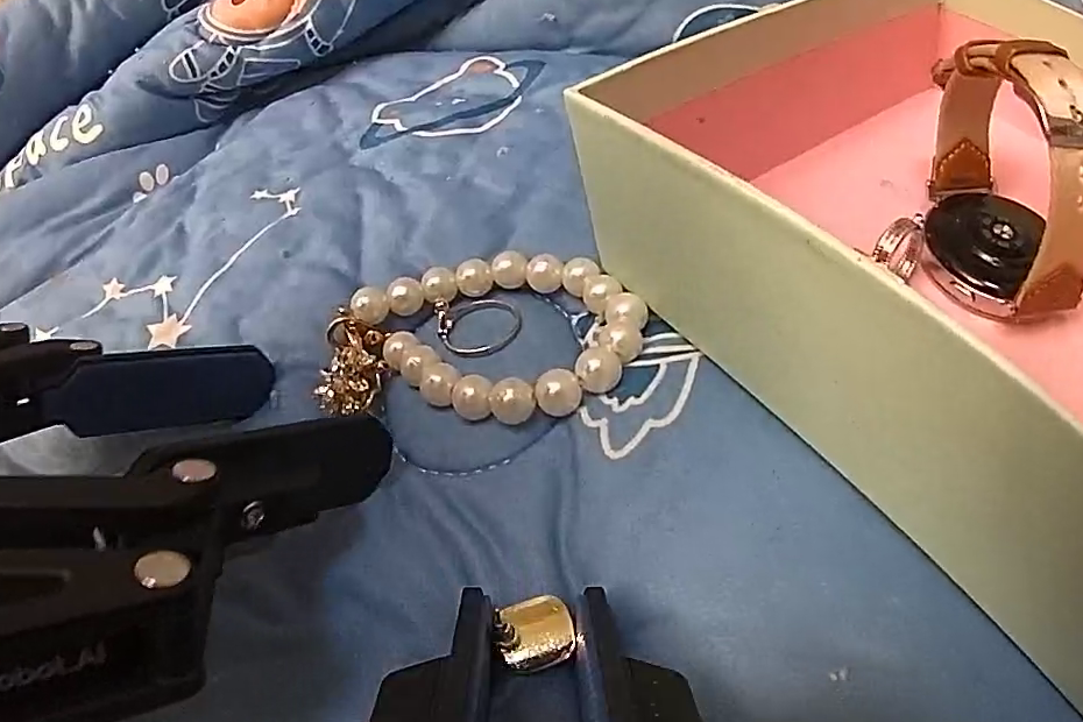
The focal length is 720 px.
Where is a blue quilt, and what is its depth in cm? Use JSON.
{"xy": [765, 580], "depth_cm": 11.7}
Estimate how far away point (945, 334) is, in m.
0.082
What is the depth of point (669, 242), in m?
0.136
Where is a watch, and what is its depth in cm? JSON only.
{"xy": [1013, 199], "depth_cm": 14.8}
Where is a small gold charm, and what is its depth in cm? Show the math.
Location: (537, 632)
Edges: (524, 601), (545, 669)
Size in the image = sqrt((545 - 524)^2 + (669 - 601)^2) = 71 px
Physical size: about 1.2 cm
Depth = focal length * physical size / size in the image = 720 * 1.2 / 71 = 12.2 cm
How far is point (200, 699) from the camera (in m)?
0.121
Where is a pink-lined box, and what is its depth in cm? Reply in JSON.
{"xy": [823, 310], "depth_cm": 10.4}
